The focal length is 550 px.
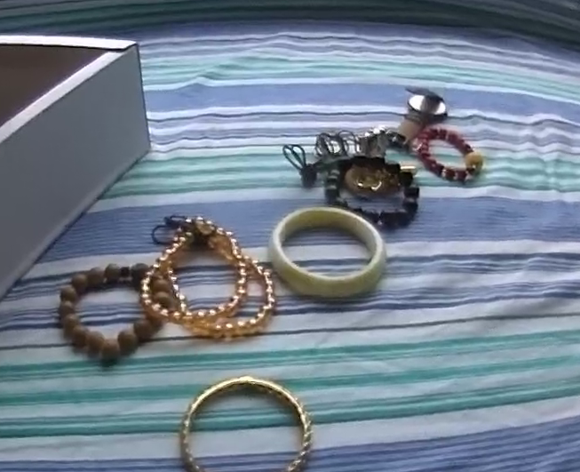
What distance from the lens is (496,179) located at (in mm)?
449

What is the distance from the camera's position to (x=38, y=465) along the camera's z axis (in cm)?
23.5

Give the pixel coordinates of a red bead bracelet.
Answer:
(449, 152)

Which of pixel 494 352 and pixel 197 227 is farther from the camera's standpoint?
pixel 197 227

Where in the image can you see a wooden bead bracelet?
[106,312]

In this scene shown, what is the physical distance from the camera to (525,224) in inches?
16.04

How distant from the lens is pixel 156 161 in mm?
436

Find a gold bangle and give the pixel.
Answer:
[248, 436]

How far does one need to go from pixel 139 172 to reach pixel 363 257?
7.52 inches

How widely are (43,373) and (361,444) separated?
0.178 meters

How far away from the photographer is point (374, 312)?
0.328 metres

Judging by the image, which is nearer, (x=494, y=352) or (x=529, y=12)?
(x=494, y=352)

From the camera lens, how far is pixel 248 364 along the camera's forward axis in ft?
0.960

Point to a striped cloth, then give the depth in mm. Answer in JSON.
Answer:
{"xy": [483, 325], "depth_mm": 325}

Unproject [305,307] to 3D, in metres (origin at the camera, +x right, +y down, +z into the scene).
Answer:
(0.009, 0.042, 0.328)

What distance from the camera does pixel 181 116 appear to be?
495 mm

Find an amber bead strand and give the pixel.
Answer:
[212, 290]

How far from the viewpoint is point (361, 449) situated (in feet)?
0.846

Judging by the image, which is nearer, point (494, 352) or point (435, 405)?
point (435, 405)

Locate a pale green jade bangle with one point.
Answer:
(328, 252)

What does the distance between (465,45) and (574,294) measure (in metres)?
0.452

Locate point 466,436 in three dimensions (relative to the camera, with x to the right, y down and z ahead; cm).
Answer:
(9.7, 10.1, 26.7)

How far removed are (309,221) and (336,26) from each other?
423 millimetres
